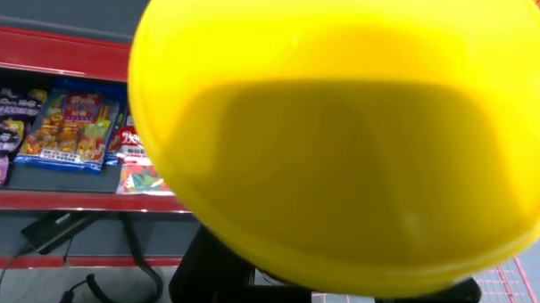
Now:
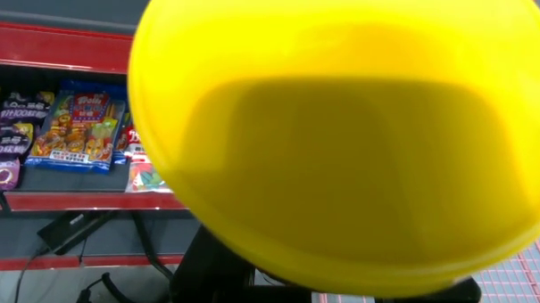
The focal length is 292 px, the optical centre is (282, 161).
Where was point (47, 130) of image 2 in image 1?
[38, 128]
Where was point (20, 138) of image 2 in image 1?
[9, 135]
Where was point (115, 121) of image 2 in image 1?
[108, 122]
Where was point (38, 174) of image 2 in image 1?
[27, 172]
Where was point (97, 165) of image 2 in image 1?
[89, 165]
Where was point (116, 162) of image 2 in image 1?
[108, 163]
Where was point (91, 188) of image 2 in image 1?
[81, 188]
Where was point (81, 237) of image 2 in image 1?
[66, 237]
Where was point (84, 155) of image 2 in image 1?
[75, 155]
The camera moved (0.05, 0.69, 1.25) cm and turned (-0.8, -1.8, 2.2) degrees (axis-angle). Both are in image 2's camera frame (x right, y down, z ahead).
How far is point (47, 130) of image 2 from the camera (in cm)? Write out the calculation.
Match in image 1: (38, 128)
Lens distortion: small
With the camera's turn undone = (38, 128) rotated by (0.8, 1.8, -2.2) degrees = (52, 134)
Shift in x = 52 − 47 = 5 px, too small to triangulate
Depth ≈ 63.6 cm
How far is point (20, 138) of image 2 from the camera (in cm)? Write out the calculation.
Match in image 1: (9, 135)
Lens distortion: small
With the camera's turn undone = (9, 135) rotated by (0.8, 1.8, -2.2) degrees = (25, 142)
Shift in x = 25 − 20 = 5 px, too small to triangulate
Depth ≈ 63.6 cm
